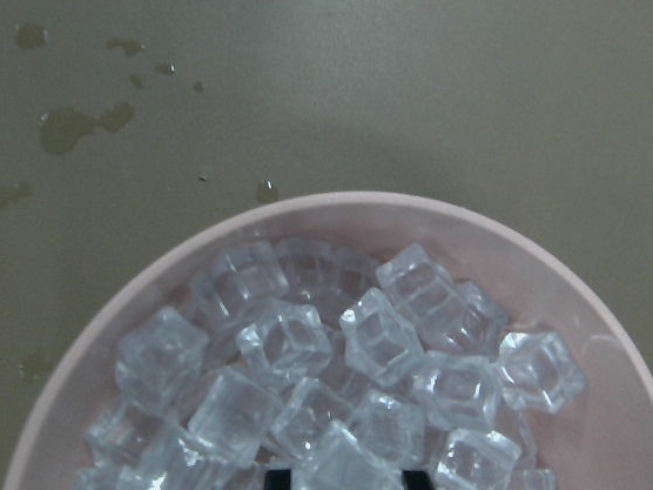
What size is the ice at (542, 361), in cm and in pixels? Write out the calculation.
Actual size ≈ 2.6 cm
Edges: (542, 333), (542, 409)
Apparent size = 409 - 333 = 76 px
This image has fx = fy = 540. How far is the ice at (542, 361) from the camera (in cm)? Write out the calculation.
Depth = focal length * actual size / apparent size = 540 * 2.6 / 76 = 18.5 cm
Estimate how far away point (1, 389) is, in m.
0.23
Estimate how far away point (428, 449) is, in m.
0.19
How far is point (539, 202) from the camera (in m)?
0.28
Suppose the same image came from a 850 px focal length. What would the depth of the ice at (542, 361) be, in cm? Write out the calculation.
Depth = focal length * actual size / apparent size = 850 * 2.6 / 76 = 29.1 cm
